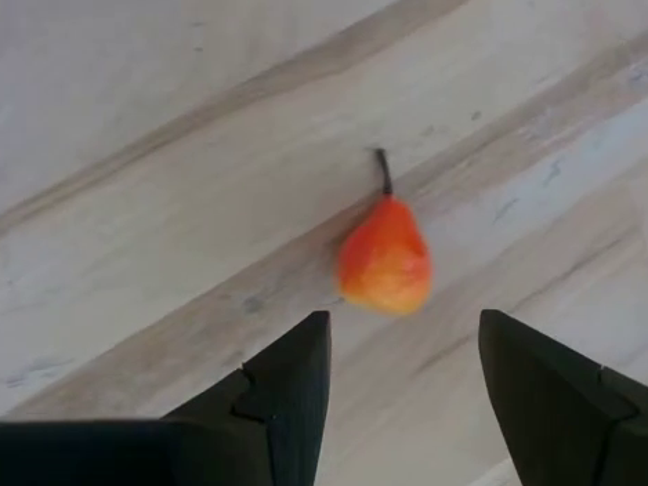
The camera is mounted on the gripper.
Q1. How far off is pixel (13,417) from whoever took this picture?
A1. 13.6 cm

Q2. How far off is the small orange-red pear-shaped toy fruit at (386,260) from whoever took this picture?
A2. 12.5 cm

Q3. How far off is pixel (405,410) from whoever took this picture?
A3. 17.3 cm

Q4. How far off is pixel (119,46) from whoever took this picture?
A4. 11.8 cm

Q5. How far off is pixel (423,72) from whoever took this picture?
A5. 13.9 cm

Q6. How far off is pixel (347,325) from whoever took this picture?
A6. 15.6 cm

